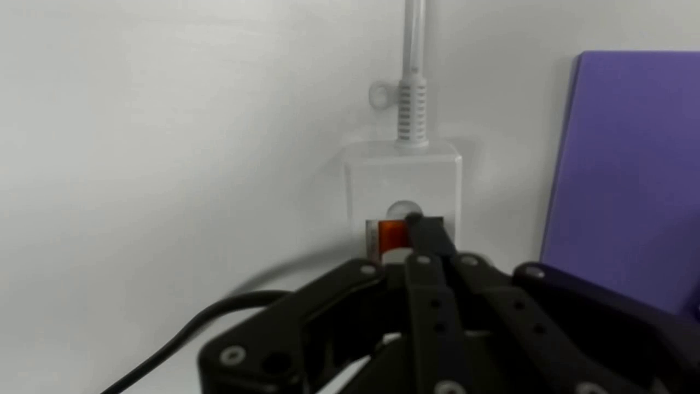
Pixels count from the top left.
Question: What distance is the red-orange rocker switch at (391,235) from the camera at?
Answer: Roughly 166 millimetres.

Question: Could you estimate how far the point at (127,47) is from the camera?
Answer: 184 millimetres, roughly.

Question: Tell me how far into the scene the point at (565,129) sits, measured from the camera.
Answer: Somewhere near 194 millimetres.

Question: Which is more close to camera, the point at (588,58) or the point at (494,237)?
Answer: The nearer one is the point at (588,58).

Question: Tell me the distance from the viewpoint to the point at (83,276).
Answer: That's 225 millimetres.

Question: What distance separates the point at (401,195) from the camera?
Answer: Maybe 162 millimetres.

